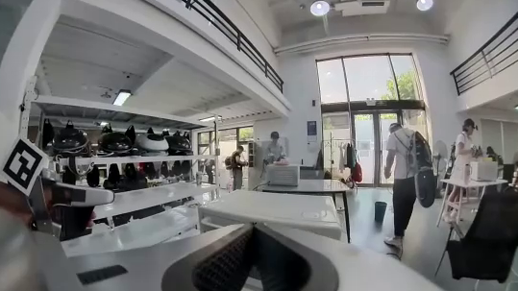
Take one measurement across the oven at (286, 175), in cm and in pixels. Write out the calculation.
Physical size ~ 44.3 cm
Endpoints: (266, 175), (299, 175)
Size in pixels = 299 - 266 = 33 px
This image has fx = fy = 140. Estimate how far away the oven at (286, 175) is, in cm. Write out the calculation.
Depth = focal length * physical size / size in pixels = 140 * 44.3 / 33 = 187.9 cm
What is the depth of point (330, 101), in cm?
430.7
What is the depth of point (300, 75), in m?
4.605
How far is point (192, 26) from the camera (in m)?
1.315
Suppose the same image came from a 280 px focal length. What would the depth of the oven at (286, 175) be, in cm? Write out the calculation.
Depth = focal length * physical size / size in pixels = 280 * 44.3 / 33 = 375.9 cm
